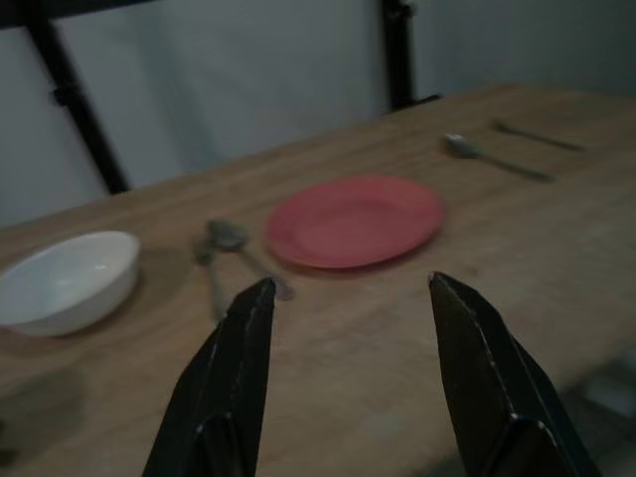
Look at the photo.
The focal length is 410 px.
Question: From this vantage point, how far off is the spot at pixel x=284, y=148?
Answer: I'd estimate 80.3 cm.

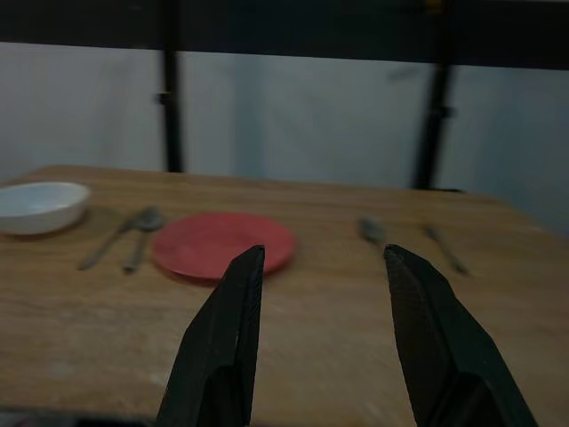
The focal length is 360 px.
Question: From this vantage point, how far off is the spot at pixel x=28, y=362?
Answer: I'd estimate 32.7 cm.

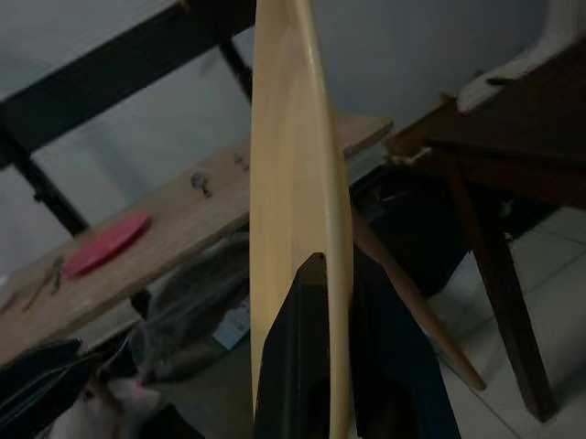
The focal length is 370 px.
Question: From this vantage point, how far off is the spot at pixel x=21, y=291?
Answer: I'd estimate 88.2 cm.

